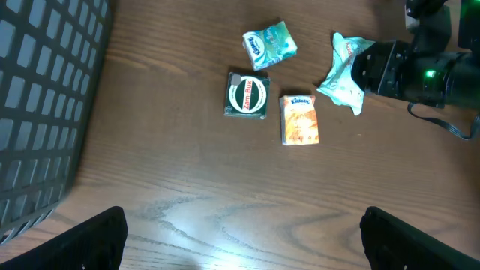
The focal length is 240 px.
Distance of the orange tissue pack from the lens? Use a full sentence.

Judging by eye, the orange tissue pack is 35.6 cm from the camera.

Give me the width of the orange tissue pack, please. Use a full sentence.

To grasp the orange tissue pack, the gripper must open about 5.3 cm.

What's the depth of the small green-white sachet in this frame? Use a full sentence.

Looking through the camera, the small green-white sachet is about 38.2 cm away.

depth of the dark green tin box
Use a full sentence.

In camera coordinates, the dark green tin box has a depth of 36.1 cm.

